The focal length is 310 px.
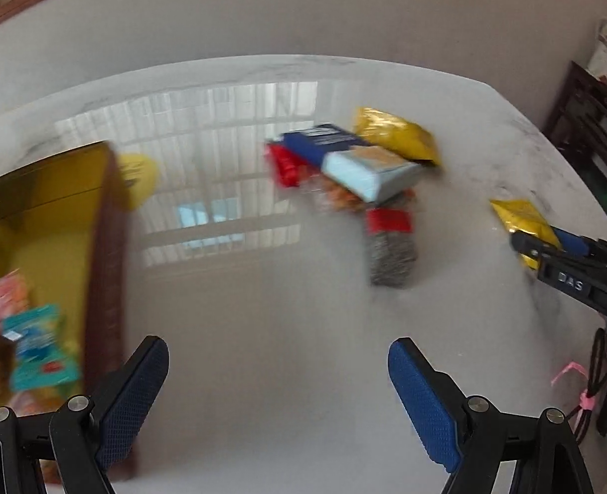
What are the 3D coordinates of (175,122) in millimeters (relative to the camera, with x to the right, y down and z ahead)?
(-141, -141, 302)

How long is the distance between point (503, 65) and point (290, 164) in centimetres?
162.3

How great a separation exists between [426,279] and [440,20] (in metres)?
1.293

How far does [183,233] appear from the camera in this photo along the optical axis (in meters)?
0.211

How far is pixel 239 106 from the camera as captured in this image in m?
0.331

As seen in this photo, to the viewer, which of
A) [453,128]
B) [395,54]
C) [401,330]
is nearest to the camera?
[401,330]

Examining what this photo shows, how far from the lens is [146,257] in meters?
0.195

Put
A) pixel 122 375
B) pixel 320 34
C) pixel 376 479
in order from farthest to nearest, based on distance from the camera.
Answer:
pixel 320 34 > pixel 376 479 > pixel 122 375

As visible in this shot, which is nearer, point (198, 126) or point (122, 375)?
point (122, 375)

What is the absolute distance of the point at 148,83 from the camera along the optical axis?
0.371m

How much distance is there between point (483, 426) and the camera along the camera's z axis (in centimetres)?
6.0

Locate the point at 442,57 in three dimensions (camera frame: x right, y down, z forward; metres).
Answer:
(0.634, -0.834, 1.070)

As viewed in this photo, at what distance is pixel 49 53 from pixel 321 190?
1.141 meters

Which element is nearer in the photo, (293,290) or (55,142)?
(293,290)

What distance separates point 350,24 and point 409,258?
43.64 inches

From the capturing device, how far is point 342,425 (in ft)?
0.478

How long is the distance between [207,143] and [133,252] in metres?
0.138

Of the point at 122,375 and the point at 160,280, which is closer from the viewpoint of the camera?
the point at 122,375

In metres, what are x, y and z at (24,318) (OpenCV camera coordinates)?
(-0.179, 0.046, 0.132)

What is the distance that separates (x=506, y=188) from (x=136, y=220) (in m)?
0.380

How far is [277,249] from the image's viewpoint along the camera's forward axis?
0.693 ft

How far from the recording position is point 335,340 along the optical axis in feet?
0.578

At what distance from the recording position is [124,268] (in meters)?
0.183
